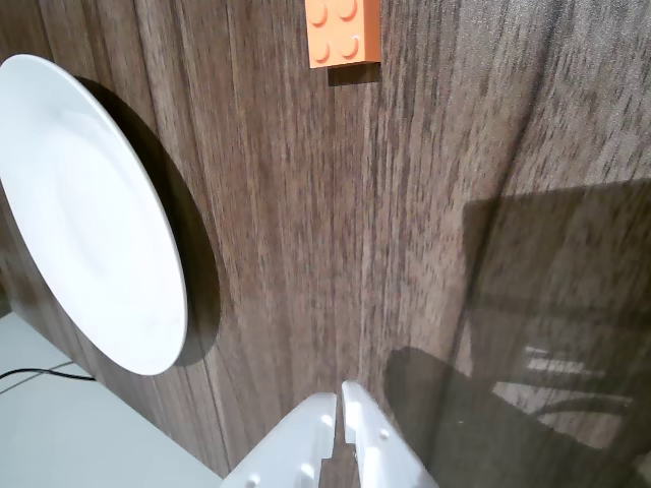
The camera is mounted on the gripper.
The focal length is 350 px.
1. What is the depth value of the spot at (122, 436)?
373 millimeters
2. Give a pixel on a plate, and its distance along the optical axis in mm.
(87, 208), 234 millimeters
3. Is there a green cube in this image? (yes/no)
no
4. Tell me the distance from the viewpoint to the lego block.
93 millimeters
5. Which of the spot at (328, 290) and the spot at (251, 313) is at the front, depth-wise?
the spot at (328, 290)
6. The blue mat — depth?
not in the image
